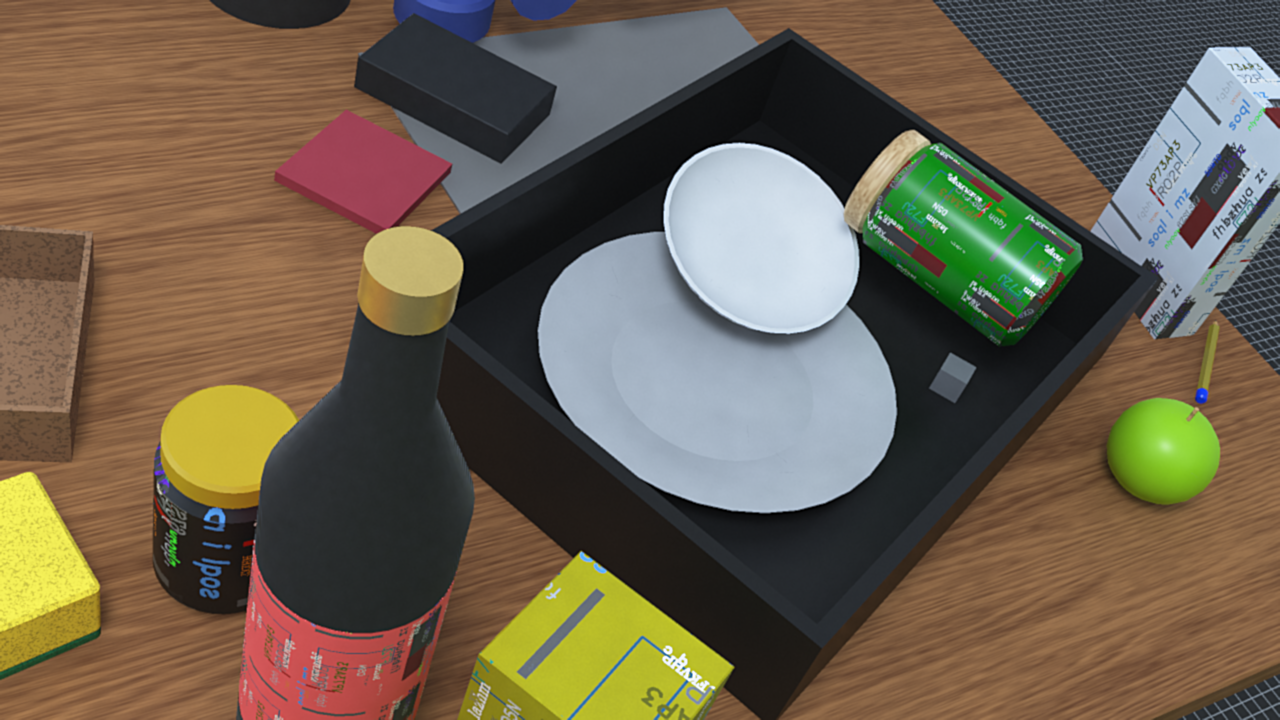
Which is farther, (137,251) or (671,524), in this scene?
(137,251)

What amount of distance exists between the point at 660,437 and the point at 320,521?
344 mm

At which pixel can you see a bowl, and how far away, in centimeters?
(760,238), 90.9 centimeters

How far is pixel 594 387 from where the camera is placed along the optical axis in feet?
2.67

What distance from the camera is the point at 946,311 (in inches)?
37.49

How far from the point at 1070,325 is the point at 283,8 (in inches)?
22.36

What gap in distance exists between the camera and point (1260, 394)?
0.98m

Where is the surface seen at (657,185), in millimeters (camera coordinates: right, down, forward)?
(12, -116, 964)

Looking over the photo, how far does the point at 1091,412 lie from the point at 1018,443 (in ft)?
0.36

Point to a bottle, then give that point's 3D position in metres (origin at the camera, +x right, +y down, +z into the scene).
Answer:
(363, 510), at (-0.092, 0.050, 0.482)

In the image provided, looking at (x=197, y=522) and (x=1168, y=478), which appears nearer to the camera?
(x=197, y=522)

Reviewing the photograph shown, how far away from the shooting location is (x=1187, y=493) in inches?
33.68

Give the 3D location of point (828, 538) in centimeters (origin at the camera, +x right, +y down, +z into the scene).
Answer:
(10.4, 9.8, 79.6)

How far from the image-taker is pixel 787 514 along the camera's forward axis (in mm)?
800

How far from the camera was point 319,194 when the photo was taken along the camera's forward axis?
0.87m

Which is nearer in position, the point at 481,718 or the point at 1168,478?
the point at 481,718

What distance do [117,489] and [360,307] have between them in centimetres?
32.7

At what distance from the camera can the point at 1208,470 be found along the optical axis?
85.1cm

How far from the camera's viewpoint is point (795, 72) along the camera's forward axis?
39.53 inches
